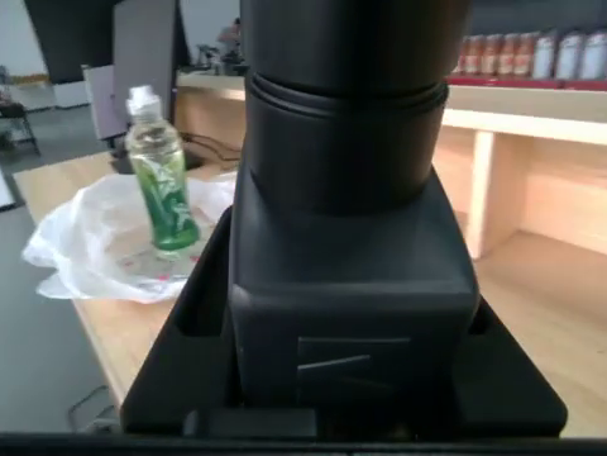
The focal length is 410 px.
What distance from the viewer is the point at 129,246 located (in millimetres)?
564

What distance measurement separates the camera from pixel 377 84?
0.196ft

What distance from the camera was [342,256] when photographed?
6.6 cm

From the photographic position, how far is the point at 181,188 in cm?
55.6

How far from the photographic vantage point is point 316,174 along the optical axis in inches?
2.67

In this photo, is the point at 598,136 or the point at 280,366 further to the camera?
the point at 598,136

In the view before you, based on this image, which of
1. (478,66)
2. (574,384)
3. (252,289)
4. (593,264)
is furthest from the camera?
(478,66)

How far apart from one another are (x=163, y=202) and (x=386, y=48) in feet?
1.738

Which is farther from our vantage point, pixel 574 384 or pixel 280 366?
pixel 574 384

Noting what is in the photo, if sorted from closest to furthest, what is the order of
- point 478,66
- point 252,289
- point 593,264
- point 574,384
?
point 252,289
point 574,384
point 593,264
point 478,66

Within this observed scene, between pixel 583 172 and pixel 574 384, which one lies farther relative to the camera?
pixel 583 172

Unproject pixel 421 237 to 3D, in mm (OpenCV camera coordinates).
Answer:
(20, 2, 70)

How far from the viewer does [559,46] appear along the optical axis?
1.568 metres

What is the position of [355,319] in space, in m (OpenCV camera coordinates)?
(0.008, 0.014, 0.063)

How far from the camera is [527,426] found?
0.220 feet

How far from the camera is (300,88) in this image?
0.061 m

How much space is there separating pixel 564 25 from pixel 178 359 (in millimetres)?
2120

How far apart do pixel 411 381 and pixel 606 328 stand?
1.308 feet

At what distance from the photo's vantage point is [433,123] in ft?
0.227

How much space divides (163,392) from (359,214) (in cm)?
4.5

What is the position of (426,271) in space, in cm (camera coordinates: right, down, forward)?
(1.9, 0.7, 6.5)

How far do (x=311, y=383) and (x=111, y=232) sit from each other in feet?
1.896

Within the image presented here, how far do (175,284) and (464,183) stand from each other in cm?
38.7
